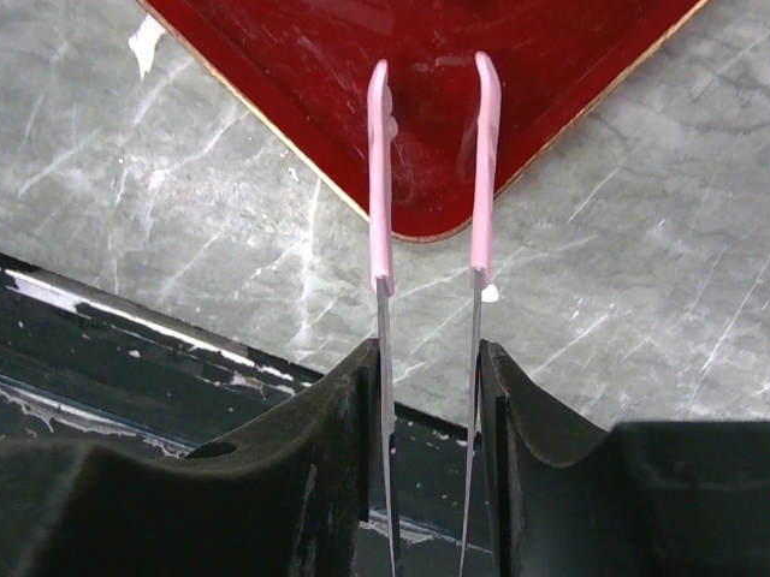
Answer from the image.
Please report the distance between the lens and the red tray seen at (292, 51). In inches, please. Tell me briefly.
Maybe 8.2 inches.

Operator check: the red tray left or right of TCP? Tell me briefly.
Left.

